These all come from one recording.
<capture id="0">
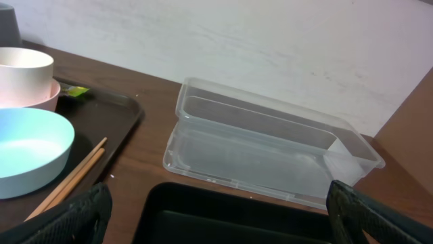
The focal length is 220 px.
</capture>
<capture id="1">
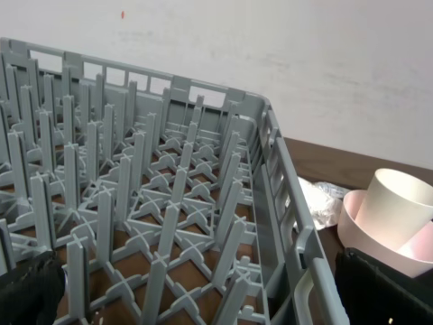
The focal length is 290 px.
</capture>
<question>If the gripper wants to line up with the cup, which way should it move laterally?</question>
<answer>right</answer>
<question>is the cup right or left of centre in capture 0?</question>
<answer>left</answer>
